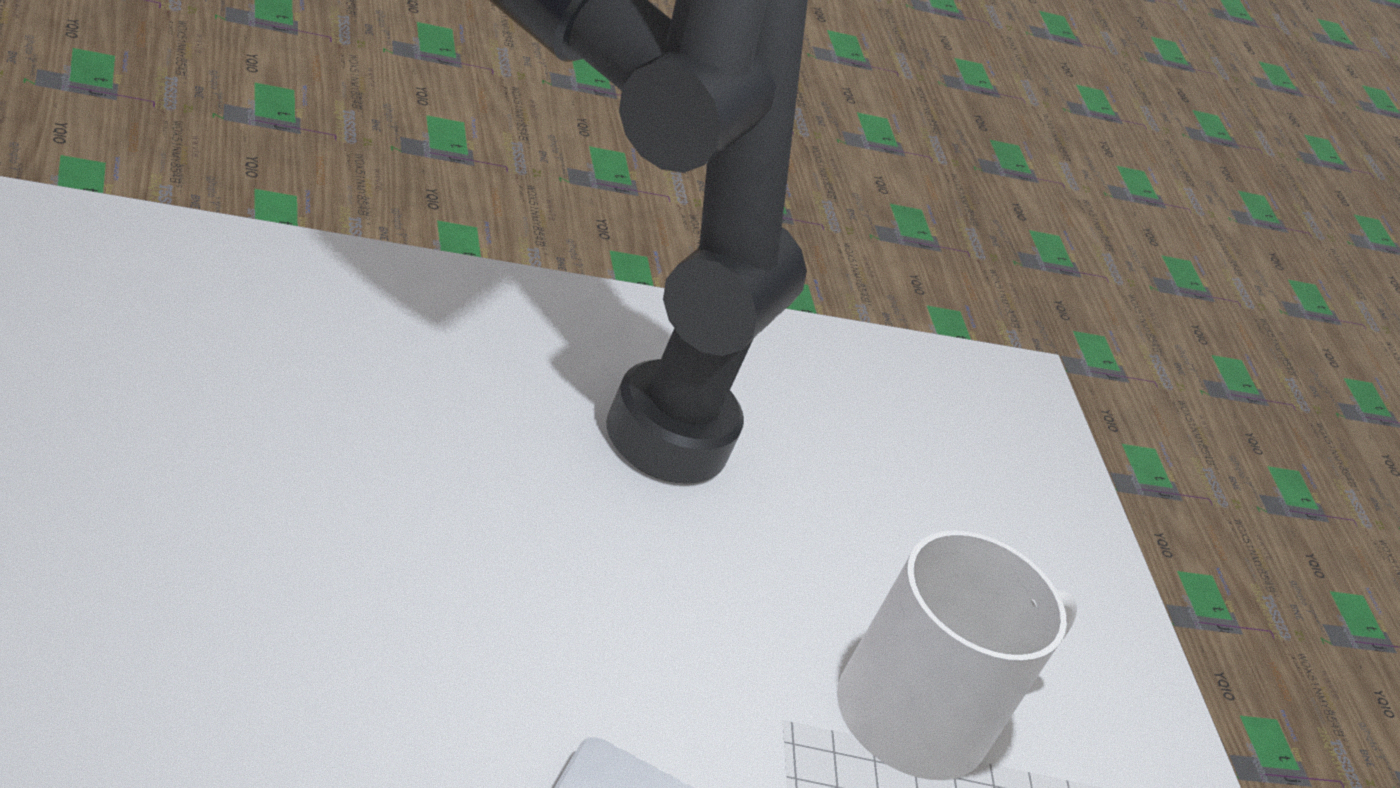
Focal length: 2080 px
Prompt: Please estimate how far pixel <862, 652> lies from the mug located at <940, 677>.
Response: 5.8cm

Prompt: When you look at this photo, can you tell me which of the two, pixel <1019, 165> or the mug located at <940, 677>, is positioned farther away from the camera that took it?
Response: pixel <1019, 165>

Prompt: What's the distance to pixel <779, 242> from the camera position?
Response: 110.6cm

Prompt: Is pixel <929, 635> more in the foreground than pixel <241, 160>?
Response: yes

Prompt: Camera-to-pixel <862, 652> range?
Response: 107.3cm

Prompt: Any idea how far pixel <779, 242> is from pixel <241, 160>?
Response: 157.2cm

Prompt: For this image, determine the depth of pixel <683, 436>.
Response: 115.5cm

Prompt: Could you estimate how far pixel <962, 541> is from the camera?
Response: 107.6cm

